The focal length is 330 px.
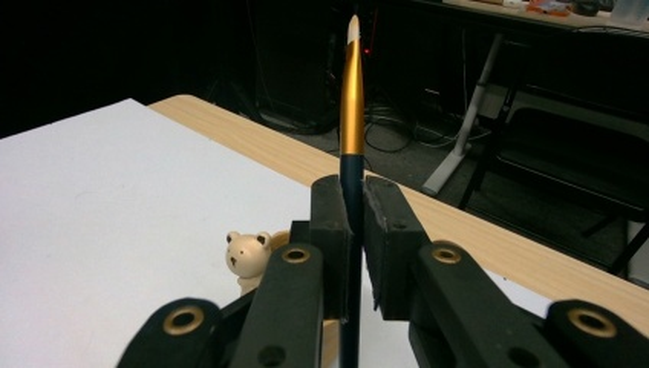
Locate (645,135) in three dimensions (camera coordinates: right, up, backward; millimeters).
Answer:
(958, 141, -987)

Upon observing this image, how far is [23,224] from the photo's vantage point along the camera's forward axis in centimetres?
32.9

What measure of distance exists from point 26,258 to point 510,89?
1020 mm

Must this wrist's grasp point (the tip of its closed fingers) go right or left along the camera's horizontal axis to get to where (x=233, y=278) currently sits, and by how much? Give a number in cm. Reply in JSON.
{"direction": "left", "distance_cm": 8.9}

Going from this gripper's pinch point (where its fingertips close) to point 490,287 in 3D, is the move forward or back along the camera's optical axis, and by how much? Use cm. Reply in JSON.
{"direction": "back", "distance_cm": 5.4}

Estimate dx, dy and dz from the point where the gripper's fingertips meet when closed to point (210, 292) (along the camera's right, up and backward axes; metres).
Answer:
(-0.106, -0.086, -0.170)

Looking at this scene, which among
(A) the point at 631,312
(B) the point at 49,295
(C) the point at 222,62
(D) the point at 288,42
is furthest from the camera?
(D) the point at 288,42

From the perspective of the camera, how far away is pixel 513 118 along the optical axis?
1.058 meters

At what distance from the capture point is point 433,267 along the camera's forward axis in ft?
0.208

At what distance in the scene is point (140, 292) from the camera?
0.278 meters

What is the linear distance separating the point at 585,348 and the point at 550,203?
65.21 inches

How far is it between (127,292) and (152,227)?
0.246 feet

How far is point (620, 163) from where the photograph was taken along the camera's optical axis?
34.64 inches

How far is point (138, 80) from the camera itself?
1.270 meters

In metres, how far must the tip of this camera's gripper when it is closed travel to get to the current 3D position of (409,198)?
0.327

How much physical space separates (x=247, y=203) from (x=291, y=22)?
4.274 ft

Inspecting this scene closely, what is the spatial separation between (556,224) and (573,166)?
57.2 cm

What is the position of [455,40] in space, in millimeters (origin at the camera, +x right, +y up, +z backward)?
(647, 701, -1631)

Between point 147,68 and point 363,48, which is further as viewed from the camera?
point 363,48

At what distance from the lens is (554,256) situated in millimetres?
361

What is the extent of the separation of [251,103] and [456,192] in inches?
42.21

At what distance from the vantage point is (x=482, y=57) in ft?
5.215

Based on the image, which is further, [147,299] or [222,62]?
[222,62]

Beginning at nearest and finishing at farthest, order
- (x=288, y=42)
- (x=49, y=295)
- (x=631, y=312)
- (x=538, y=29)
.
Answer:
(x=49, y=295)
(x=631, y=312)
(x=538, y=29)
(x=288, y=42)

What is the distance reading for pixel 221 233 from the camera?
0.335 m

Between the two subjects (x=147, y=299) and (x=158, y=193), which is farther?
(x=158, y=193)

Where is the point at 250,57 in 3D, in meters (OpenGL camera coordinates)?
(-0.343, 0.584, -1.544)
